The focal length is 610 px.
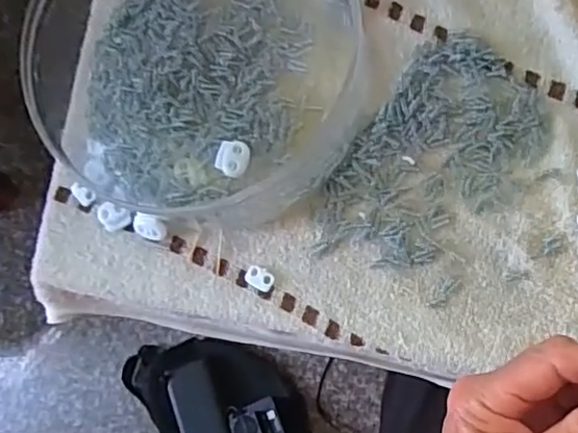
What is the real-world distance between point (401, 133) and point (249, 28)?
0.120 m

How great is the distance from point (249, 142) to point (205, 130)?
3.1cm

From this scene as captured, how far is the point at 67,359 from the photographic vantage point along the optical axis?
972 millimetres

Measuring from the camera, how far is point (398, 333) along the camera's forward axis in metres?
0.363

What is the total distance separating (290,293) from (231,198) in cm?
7.0

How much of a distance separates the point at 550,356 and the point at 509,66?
0.198 metres

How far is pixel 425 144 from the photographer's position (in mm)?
380

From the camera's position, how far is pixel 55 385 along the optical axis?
976mm

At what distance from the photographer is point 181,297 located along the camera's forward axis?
16.30 inches

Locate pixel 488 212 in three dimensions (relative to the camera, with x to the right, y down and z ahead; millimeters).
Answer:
(123, -3, 360)

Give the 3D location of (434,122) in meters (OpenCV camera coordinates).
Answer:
(0.093, -0.058, 0.380)

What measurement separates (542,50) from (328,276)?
193 millimetres

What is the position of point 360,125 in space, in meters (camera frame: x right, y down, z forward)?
(0.048, -0.056, 0.393)

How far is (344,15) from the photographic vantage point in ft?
1.357

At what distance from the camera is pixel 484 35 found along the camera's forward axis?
0.384 metres

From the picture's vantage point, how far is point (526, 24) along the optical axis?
378mm

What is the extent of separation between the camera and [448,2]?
398 mm
